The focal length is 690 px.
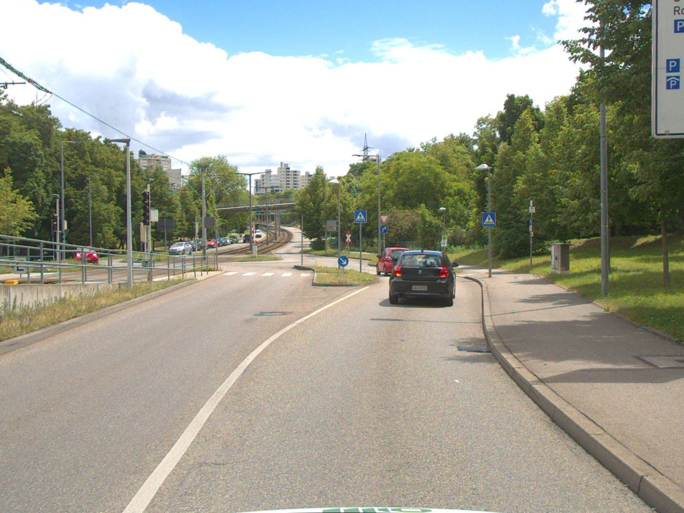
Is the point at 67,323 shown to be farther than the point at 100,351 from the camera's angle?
Yes

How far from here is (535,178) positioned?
36856 mm

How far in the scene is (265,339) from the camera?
11.5m

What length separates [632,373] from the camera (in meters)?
7.84

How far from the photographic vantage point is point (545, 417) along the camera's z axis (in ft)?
20.9

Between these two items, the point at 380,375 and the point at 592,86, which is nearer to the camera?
the point at 380,375

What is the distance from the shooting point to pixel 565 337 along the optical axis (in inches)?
428

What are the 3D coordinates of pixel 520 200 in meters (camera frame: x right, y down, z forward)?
(9.88, -2.96, 38.22)

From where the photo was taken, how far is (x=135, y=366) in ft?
29.0

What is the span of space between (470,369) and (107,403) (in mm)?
4555

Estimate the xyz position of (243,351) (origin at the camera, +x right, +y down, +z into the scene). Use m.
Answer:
(-1.45, 1.34, 10.22)

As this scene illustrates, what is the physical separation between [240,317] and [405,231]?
2190 inches

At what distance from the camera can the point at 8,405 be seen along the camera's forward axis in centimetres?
674

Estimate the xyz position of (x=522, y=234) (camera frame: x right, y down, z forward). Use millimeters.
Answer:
(11389, -1357, 43554)

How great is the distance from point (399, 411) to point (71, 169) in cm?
7949

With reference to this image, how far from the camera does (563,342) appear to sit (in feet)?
33.8

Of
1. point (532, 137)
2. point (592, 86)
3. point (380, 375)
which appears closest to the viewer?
point (380, 375)

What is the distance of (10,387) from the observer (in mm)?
7561

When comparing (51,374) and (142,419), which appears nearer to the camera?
(142,419)

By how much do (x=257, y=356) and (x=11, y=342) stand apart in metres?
3.64

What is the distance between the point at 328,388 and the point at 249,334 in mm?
4543

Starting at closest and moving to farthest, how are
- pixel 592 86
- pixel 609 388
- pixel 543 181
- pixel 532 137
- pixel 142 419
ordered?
pixel 142 419 < pixel 609 388 < pixel 592 86 < pixel 543 181 < pixel 532 137

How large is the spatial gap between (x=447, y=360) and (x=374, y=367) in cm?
126
